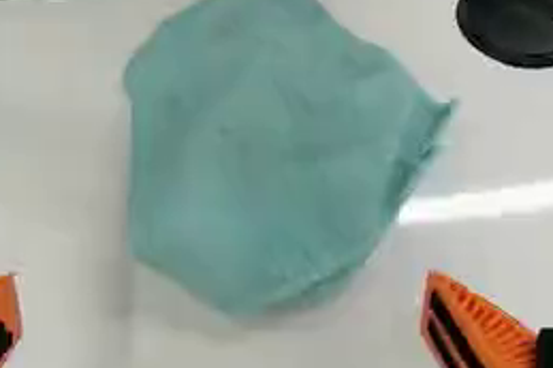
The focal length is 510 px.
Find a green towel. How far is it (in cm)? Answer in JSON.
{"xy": [270, 146], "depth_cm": 30.1}
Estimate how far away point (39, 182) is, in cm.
33.7
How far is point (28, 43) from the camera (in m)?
0.393
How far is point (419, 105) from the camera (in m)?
0.324
